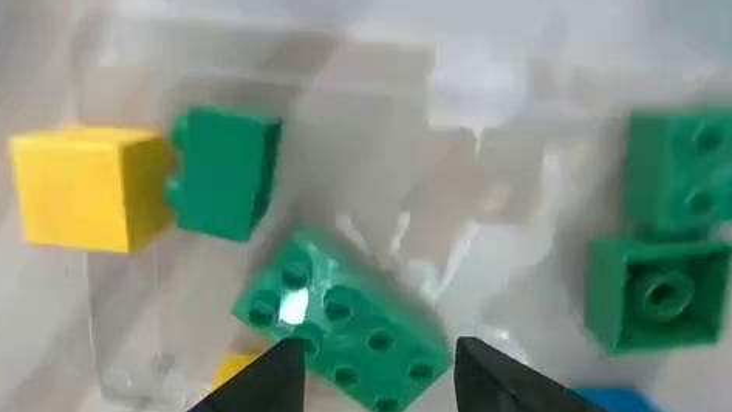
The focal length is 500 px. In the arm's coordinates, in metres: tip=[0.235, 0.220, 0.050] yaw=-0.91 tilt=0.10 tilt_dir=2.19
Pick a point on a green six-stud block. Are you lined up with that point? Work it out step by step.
Green six-stud block: at (344, 327)
Going straight down, the gripper lands at: (386, 310)
Offset right in the image ≈ -0.011 m
Offset up in the image ≈ -0.005 m
Image right, in the arm's axes = (cos(yaw), sin(yaw)) = (cos(-0.91), sin(-0.91)) = (0.614, -0.790)
Image up, in the arm's axes = (-sin(yaw), cos(yaw)) = (0.790, 0.614)
Move = offset right * image right + offset up * image up = -0.011 * (0.614, -0.790) + (-0.005) * (0.790, 0.614) = (-0.011, 0.006) m
Target = tip + move = (0.235, 0.220) + (-0.011, 0.006) = (0.224, 0.226) m
Length of the move = sqrt((-0.011)^2 + 0.006^2) = 0.013 m
Lined up (within 0.02 m)? 0.013 < 0.02, so yes
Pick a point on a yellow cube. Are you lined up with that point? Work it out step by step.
Yellow cube: at (87, 188)
Going straight down, the gripper lands at: (386, 310)
Offset right in the image ≈ -0.075 m
Offset up in the image ≈ 0.034 m
Image right, in the arm's axes = (cos(yaw), sin(yaw)) = (cos(-0.91), sin(-0.91)) = (0.614, -0.790)
Image up, in the arm's axes = (-sin(yaw), cos(yaw)) = (0.790, 0.614)
Move = offset right * image right + offset up * image up = -0.075 * (0.614, -0.790) + 0.034 * (0.790, 0.614) = (-0.019, 0.080) m
Target = tip + move = (0.235, 0.220) + (-0.019, 0.080) = (0.216, 0.300) m
Length of the move = sqrt((-0.019)^2 + 0.080^2) = 0.082 m
Lined up (within 0.02 m)? 0.082 >= 0.02, so no
